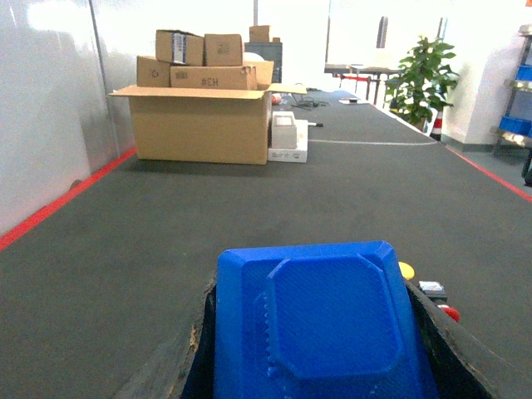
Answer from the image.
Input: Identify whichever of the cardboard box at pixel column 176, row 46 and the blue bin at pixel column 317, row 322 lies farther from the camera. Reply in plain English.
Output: The cardboard box is the farther one.
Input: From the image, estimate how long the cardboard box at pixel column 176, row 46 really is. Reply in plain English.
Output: Around 0.15 m long.
